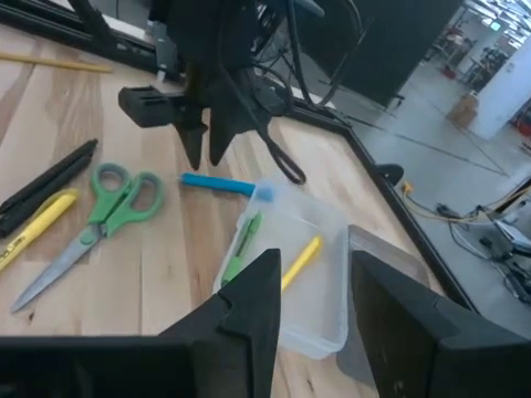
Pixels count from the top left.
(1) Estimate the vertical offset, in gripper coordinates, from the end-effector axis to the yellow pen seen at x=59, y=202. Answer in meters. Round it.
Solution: Move 0.06 m down.
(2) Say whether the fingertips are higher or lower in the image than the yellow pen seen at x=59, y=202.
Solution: In the image, the fingertips appear lower than the yellow pen seen at x=59, y=202.
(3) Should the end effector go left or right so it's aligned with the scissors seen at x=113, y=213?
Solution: I'd say left.
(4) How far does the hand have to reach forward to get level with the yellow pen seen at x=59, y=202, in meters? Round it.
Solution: It's 0.21 m.
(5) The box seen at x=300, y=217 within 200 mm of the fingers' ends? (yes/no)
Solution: No.
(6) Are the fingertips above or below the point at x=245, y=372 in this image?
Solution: The fingertips appear above the point at x=245, y=372 in the image.
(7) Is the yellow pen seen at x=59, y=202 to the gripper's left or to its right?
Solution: Left for the yellow pen seen at x=59, y=202.
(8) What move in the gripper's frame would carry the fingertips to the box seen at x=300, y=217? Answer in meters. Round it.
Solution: Move 0.01 m right, 0.14 m down and 0.36 m forward.
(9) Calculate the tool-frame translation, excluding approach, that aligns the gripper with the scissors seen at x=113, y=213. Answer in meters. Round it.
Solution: Go 0.18 m left and 0.08 m down.
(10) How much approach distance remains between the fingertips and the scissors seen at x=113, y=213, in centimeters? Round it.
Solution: 23 cm in the pointing direction.
